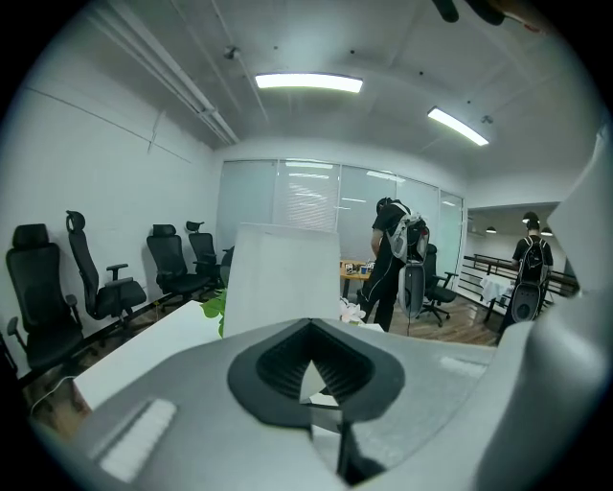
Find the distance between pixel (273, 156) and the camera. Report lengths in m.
2.15
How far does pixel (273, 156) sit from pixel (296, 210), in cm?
101
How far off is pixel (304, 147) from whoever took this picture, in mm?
2109
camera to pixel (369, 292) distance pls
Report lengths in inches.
45
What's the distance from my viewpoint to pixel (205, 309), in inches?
14
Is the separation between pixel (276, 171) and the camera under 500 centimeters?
Yep.
